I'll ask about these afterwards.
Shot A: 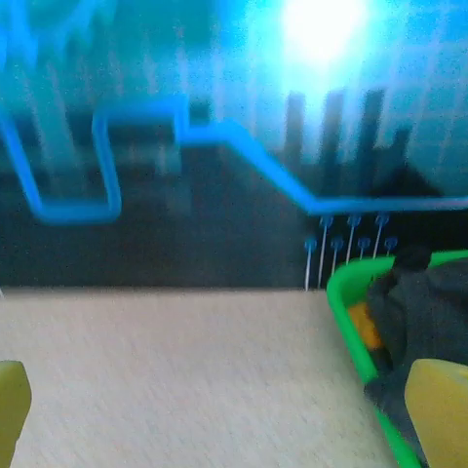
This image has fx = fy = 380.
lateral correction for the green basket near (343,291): right
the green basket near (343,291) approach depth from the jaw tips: 318 millimeters
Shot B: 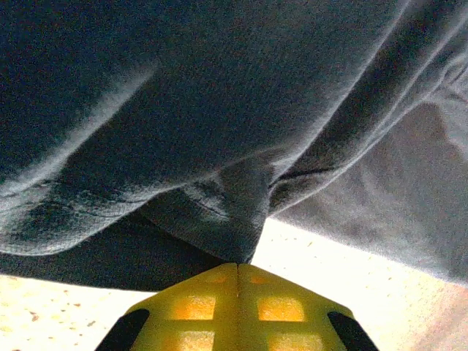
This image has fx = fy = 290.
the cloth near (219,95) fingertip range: 59 millimeters
